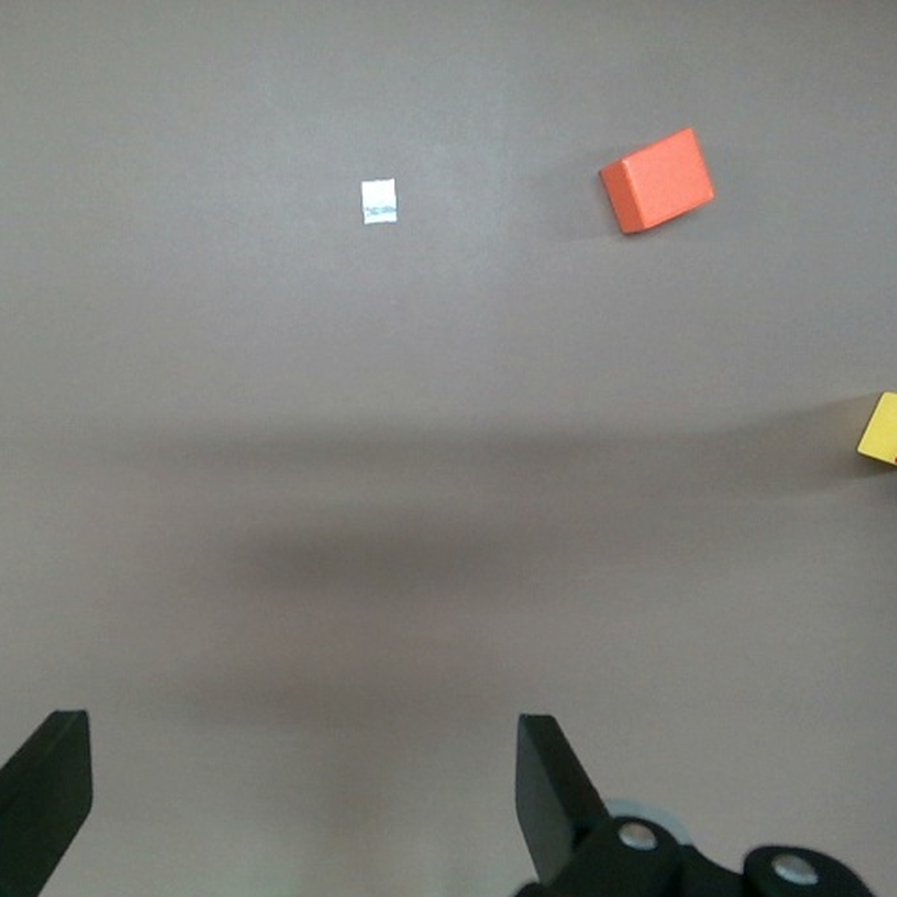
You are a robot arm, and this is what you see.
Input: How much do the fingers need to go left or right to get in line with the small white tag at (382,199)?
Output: right 0.032 m
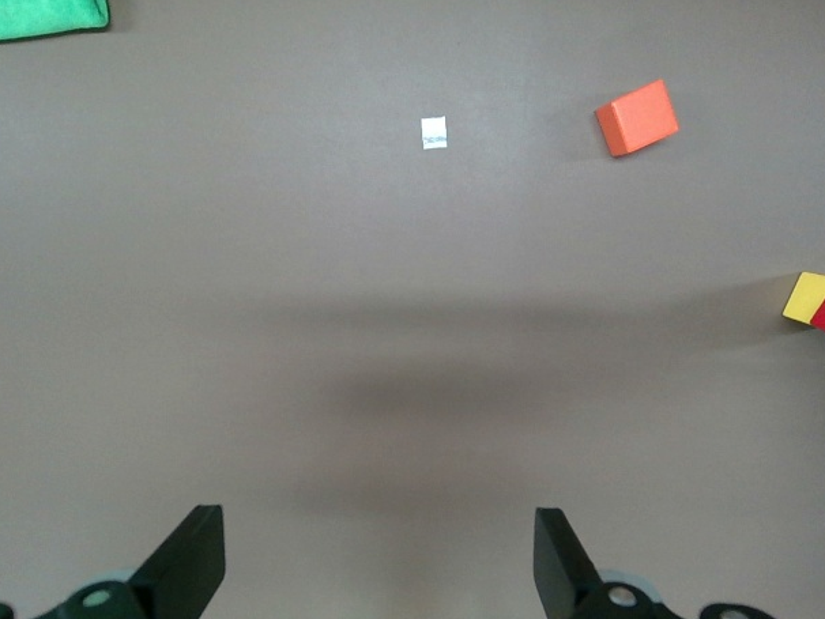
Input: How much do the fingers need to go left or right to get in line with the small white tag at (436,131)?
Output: right 0.032 m
